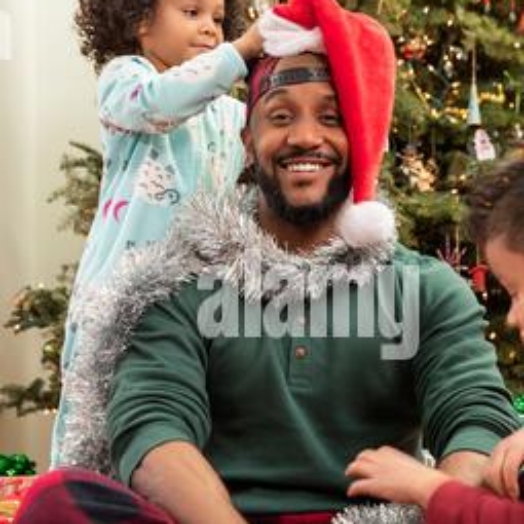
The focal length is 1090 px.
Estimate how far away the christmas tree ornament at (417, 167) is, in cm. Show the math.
Endpoints: (415, 149), (415, 190)
Actual size ≈ 12.2 cm
Size in pixels = 190 - 149 = 41 px
Depth = focal length × actual size / size in pixels = 1090 × 12.2 / 41 = 324.3 cm
